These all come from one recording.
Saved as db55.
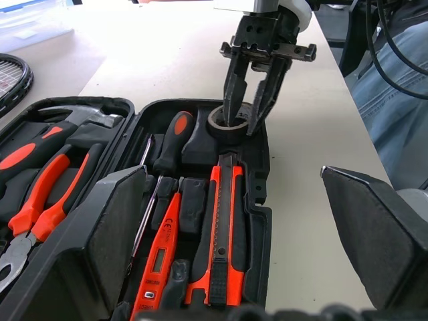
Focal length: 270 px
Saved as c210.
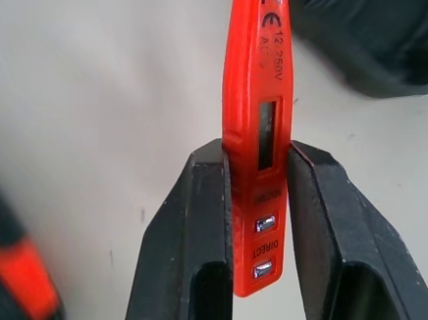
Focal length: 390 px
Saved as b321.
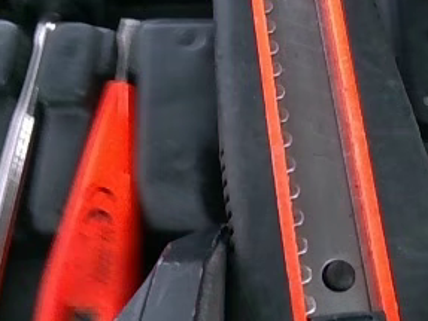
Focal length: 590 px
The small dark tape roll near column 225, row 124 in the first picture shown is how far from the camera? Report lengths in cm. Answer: 27.2 centimeters
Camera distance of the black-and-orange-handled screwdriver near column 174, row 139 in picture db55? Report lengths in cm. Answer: 26.4 centimeters
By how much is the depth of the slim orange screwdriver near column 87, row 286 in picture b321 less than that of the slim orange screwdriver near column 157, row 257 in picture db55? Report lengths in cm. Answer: 7.9 centimeters
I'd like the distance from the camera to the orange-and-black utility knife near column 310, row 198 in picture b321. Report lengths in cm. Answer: 10.1 centimeters
